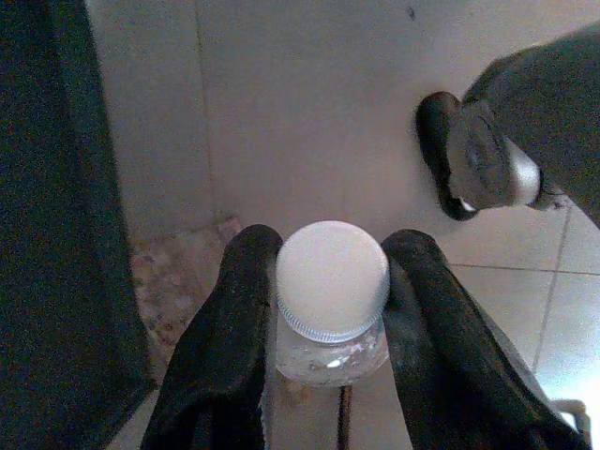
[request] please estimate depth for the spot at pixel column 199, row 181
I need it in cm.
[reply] Approx. 68.0cm.
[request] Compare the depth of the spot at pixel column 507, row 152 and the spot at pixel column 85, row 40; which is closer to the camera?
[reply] The spot at pixel column 507, row 152.
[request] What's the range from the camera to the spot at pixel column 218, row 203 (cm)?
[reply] Approx. 68.5cm.
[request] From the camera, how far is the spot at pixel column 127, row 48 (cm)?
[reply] Approx. 63.3cm.
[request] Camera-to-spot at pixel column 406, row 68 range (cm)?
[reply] Approx. 57.0cm.
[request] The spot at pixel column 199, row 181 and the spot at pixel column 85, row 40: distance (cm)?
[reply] Approx. 29.1cm.
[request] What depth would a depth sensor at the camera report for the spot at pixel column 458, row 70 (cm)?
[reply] Approx. 55.8cm.
